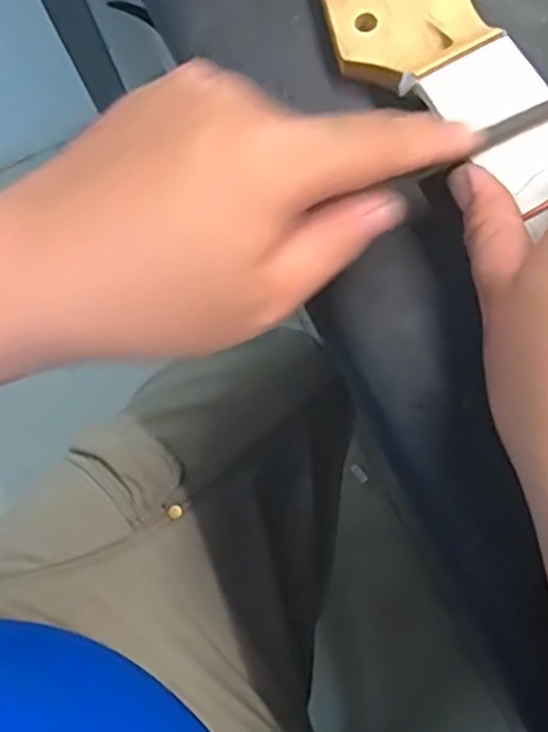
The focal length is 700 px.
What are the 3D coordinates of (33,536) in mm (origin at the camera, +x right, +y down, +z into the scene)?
(-157, 113, 480)

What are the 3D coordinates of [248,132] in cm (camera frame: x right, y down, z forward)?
(-0.7, -7.1, 21.4)

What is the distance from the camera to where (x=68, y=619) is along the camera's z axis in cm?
44.6

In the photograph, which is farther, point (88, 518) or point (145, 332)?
point (88, 518)

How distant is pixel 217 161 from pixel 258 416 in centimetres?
31.3

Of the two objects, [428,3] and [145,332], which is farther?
[428,3]

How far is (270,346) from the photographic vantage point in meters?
0.531

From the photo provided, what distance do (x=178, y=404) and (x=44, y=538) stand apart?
12.4cm

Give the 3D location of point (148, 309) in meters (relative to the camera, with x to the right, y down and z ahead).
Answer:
(-0.038, -0.017, 0.223)

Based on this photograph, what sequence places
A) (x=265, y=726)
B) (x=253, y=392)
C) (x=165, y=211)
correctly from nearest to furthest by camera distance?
(x=165, y=211)
(x=265, y=726)
(x=253, y=392)

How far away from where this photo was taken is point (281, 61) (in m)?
0.320

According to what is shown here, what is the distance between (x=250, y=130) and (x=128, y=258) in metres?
0.054

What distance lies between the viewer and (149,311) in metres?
0.224

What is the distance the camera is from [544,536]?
0.211m

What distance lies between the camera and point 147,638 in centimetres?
44.5

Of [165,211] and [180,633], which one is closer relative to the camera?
[165,211]

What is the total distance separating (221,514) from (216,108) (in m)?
0.315

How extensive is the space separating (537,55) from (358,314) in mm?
150

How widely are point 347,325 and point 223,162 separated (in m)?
0.102

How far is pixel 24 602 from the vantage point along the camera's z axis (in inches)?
17.79

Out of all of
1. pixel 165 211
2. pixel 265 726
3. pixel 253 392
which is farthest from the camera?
pixel 253 392

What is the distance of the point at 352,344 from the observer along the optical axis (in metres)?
0.289

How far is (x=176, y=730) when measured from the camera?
1.344ft
